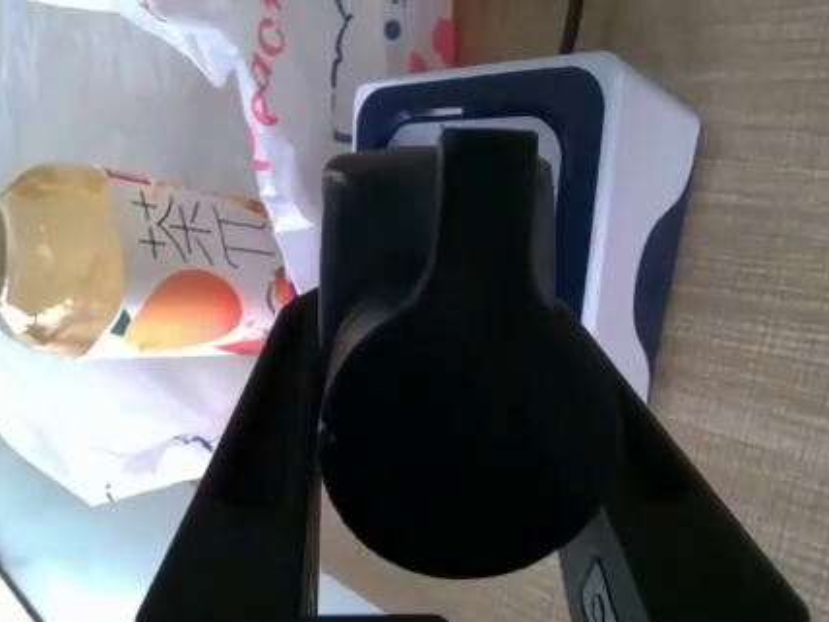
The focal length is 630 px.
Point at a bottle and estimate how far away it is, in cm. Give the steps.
Position in the image: (121, 264)
Opposite edges: (84, 165), (84, 355)
Size in the image = 355 - 165 = 190 px
Physical size ≈ 6.5 cm
Depth = focal length · physical size / size in the image = 630 · 6.5 / 190 = 21.6 cm
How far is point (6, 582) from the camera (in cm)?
246.4
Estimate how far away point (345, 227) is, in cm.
9.8
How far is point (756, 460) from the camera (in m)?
0.192
